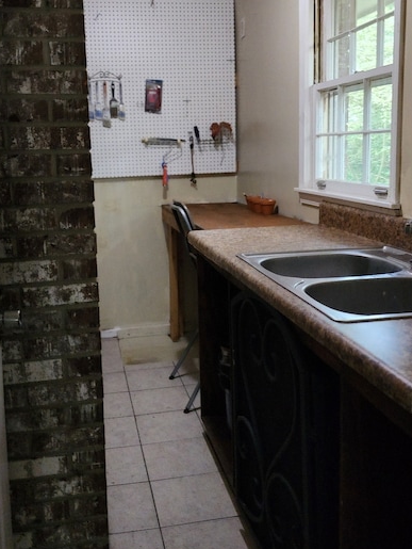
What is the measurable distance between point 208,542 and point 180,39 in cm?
302

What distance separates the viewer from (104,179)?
362cm

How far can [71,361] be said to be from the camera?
1.50 metres

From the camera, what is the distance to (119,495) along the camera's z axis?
217 centimetres

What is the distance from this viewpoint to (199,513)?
208 cm

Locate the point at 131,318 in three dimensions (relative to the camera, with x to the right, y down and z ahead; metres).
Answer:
(-0.56, 0.32, 3.91)

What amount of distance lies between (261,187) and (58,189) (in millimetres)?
2207

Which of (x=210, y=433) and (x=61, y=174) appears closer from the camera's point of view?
(x=61, y=174)

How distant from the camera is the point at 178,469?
2346 millimetres

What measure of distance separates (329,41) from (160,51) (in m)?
1.35

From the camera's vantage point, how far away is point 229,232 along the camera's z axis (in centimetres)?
239

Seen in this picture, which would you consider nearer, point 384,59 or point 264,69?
point 384,59

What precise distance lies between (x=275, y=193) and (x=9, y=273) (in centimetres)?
213

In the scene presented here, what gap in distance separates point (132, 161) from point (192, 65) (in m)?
0.79

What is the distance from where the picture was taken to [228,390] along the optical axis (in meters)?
2.32

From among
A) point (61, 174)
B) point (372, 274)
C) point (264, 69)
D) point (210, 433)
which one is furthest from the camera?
point (264, 69)

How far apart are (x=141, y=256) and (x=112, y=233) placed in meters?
0.27

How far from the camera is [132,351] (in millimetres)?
3709

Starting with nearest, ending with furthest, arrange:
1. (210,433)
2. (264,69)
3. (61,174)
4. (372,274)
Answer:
1. (61,174)
2. (372,274)
3. (210,433)
4. (264,69)

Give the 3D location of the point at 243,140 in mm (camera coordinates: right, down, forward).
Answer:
(262, -957, 3678)

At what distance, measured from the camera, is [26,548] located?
62.0 inches

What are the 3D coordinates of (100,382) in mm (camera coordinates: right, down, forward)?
(-309, 310, 1539)
